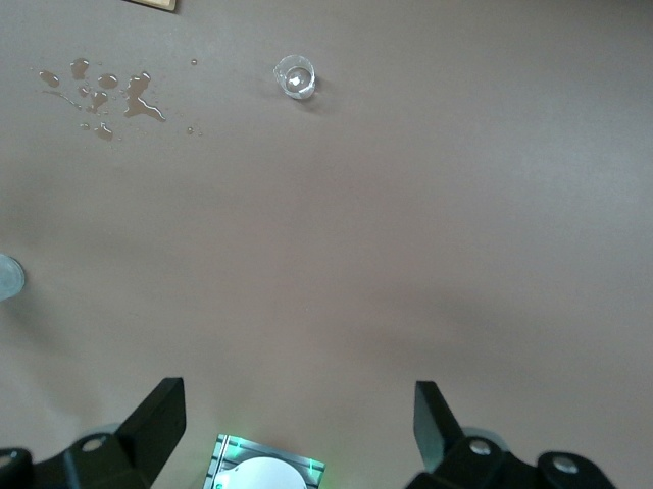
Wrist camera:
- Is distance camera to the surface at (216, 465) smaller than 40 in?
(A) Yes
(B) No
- A
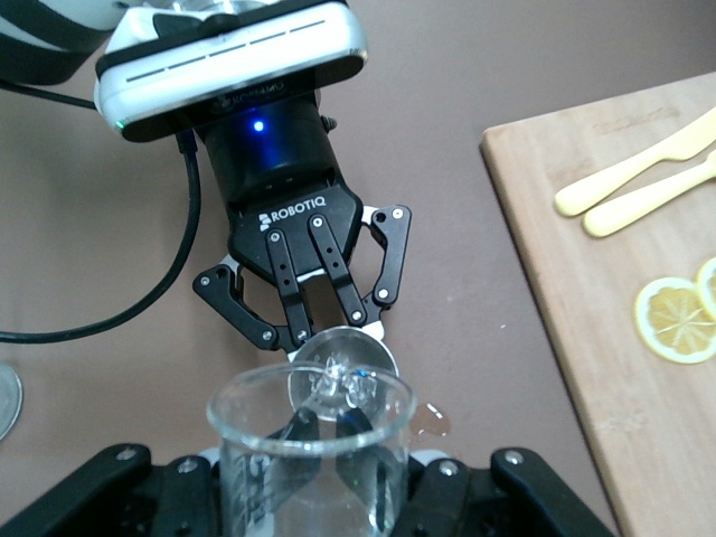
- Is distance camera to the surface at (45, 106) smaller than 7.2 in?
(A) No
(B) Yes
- A
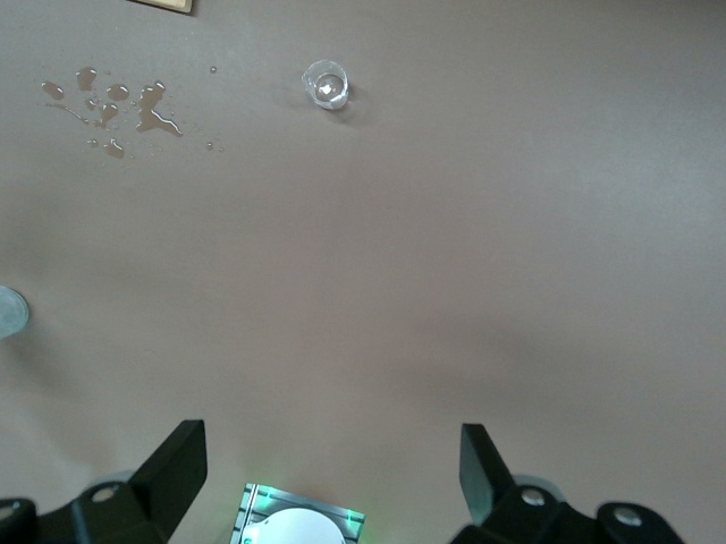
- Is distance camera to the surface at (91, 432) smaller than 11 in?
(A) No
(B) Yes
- A
